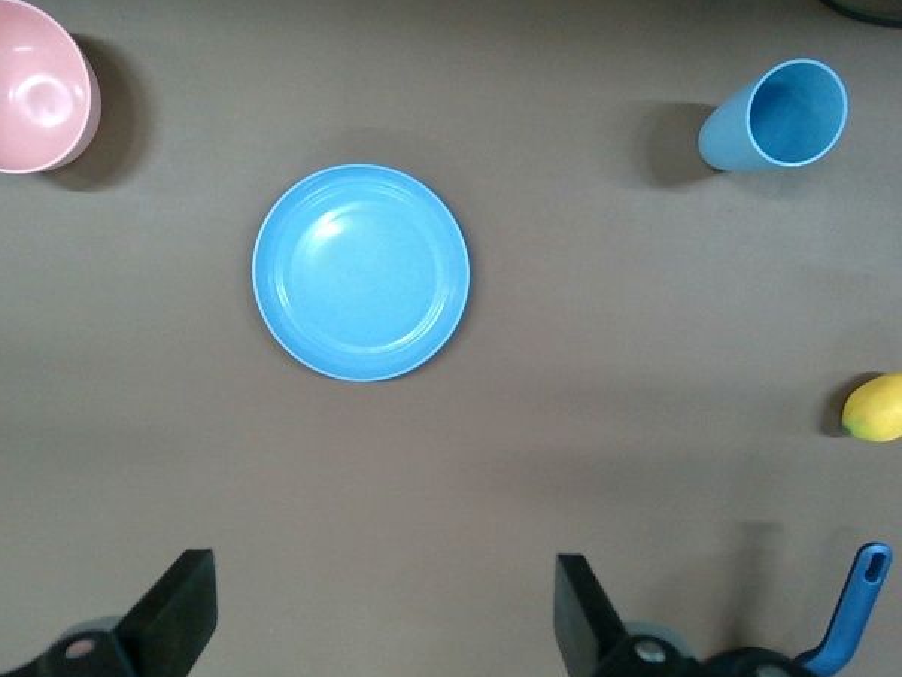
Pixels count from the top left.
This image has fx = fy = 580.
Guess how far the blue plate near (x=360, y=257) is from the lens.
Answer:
54.4 centimeters.
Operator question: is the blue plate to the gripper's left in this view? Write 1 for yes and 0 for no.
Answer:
1
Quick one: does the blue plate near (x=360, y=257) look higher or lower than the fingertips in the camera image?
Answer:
Higher.
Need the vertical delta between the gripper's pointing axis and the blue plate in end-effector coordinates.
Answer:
10.9 centimeters up.
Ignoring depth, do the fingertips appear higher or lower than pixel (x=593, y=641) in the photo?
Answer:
Higher.
